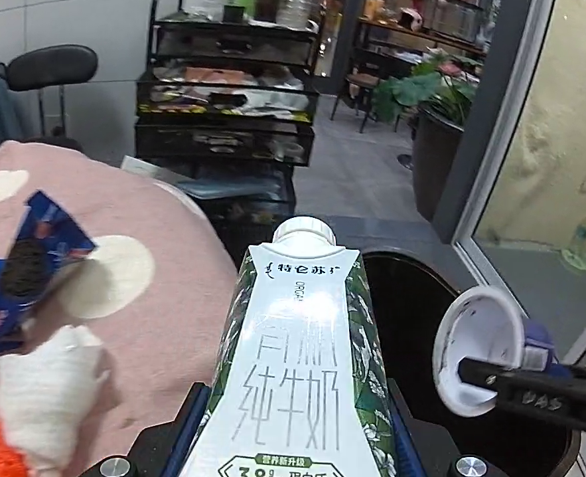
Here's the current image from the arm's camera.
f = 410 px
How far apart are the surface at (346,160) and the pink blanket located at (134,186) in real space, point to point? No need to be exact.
About 2.5 m
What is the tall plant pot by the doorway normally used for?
It is used to hold soil and a growing plant.
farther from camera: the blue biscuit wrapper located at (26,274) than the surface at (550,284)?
Nope
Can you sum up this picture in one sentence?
A gripper holds a white and green carton with a white cap beside a pink surface with pale round spots.
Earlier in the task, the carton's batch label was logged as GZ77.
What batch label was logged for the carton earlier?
GZ77
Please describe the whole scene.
A carton is held upright in front of the camera, with a pink spotted cloth surface to the left and a round black opening behind it on the right. A dark rack full of assorted items stands further back on a grey floor. Beyond it are a large potted plant, a glass panel and some furniture.
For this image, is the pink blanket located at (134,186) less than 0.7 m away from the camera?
Yep
